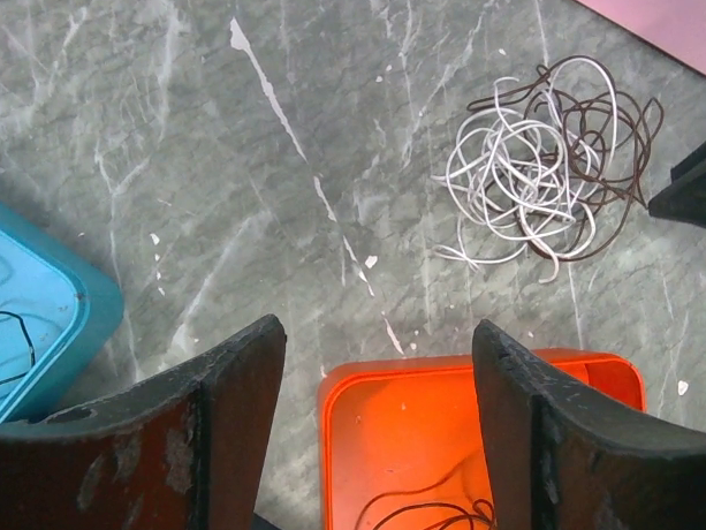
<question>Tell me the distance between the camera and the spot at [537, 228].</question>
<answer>335 mm</answer>
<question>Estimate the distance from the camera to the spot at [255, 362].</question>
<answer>120 mm</answer>
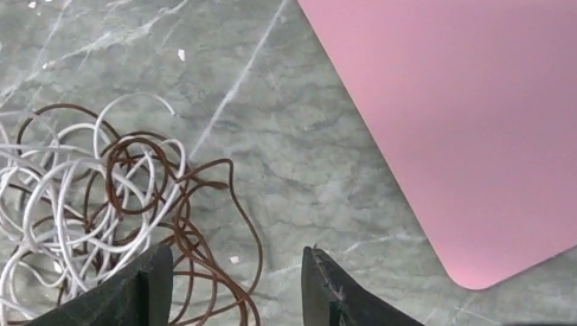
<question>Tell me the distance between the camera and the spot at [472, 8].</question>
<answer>245 mm</answer>
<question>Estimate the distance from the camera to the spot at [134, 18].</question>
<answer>271 mm</answer>
